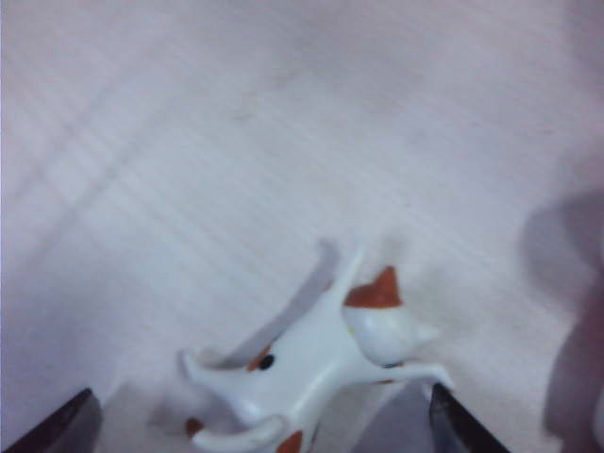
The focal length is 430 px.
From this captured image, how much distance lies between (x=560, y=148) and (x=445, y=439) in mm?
86

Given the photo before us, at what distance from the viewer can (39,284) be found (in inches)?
4.47

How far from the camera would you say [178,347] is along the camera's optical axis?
109 mm

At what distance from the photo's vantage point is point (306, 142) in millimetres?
125

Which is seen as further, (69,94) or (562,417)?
(69,94)

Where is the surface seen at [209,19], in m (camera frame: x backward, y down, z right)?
(-0.138, -0.066, -0.031)

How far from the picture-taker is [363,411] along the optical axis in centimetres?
10.4

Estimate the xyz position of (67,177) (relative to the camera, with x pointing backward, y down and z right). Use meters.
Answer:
(-0.122, -0.013, -0.068)

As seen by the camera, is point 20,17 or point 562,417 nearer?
point 562,417

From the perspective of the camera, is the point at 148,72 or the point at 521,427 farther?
the point at 148,72

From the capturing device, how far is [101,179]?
122mm

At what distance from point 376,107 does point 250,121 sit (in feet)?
0.123

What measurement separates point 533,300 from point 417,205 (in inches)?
1.50

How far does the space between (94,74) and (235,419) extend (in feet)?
0.356

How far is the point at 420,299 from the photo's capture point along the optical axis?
112 mm

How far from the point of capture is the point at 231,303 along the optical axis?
0.366 ft

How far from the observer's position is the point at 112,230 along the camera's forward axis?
0.118 m
